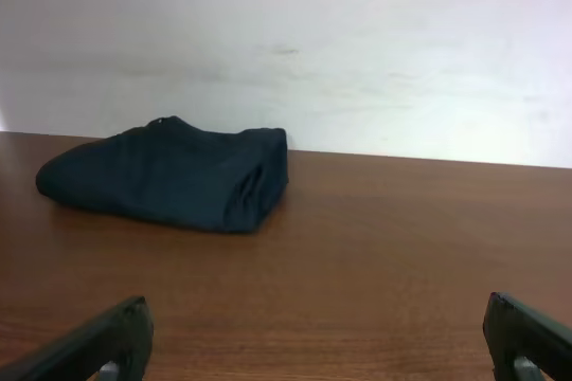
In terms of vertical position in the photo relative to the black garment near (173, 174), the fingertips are further down.
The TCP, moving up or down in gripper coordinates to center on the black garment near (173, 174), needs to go 0.095 metres down.
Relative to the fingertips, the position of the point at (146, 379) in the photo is lower.
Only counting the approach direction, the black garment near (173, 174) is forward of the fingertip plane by 0.318 metres.
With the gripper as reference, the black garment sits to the left.
